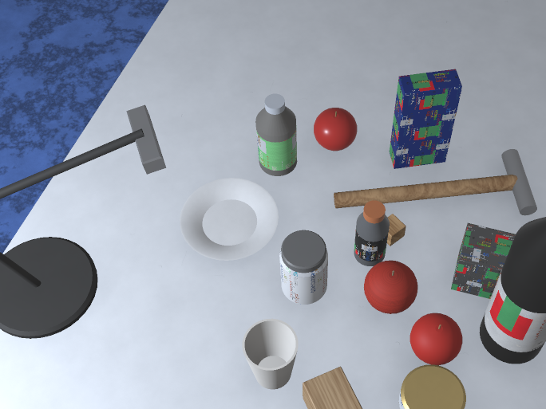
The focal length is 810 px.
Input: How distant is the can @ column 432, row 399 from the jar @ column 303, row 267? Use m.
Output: About 0.239 m.
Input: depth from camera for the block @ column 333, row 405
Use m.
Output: Maybe 1.025 m.
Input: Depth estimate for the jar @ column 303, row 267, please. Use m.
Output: About 1.083 m.
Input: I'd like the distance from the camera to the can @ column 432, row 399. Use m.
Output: Roughly 1.047 m from the viewpoint.
